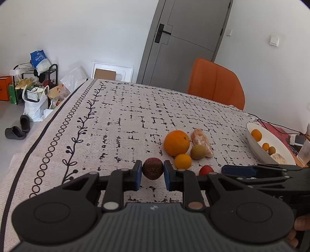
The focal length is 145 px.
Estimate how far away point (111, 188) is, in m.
0.075
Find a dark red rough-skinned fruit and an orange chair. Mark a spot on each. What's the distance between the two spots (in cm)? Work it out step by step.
Dark red rough-skinned fruit: at (152, 168), depth ~ 13.7 cm
Orange chair: at (216, 83), depth ~ 82.4 cm
Gap in the image plane ~ 51.6 cm
Depth gap = 82.4 - 13.7 = 68.7 cm
Total distance = sqrt(gap in the image plane**2 + depth gap**2) = sqrt(51.6**2 + 68.7**2) = 85.9 cm
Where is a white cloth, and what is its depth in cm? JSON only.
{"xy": [116, 124], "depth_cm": 25.3}
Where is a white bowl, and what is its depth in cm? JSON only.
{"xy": [258, 149], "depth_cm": 26.9}
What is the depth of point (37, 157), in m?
0.142
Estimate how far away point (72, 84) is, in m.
1.307
